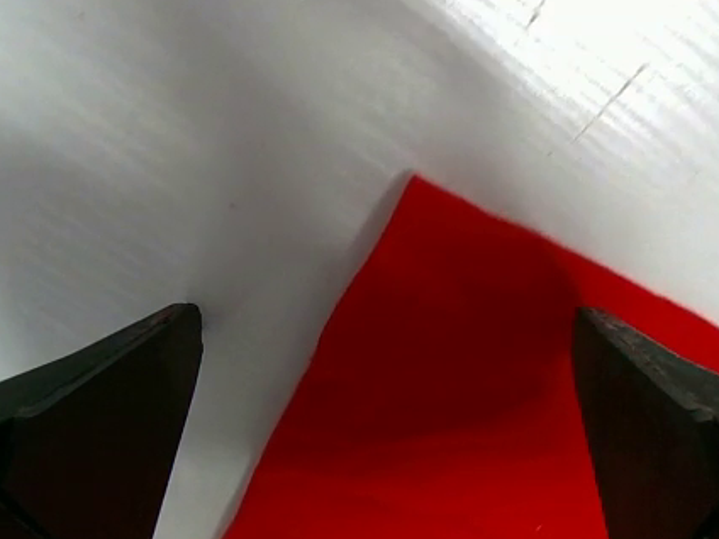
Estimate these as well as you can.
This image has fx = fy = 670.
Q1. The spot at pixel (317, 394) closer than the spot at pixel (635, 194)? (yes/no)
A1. No

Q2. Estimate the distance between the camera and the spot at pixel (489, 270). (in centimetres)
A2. 15.0 centimetres

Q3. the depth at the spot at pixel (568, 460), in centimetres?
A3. 17.6 centimetres

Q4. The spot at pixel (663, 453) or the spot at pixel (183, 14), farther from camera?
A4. The spot at pixel (183, 14)

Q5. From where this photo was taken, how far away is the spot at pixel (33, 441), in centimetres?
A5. 9.0 centimetres

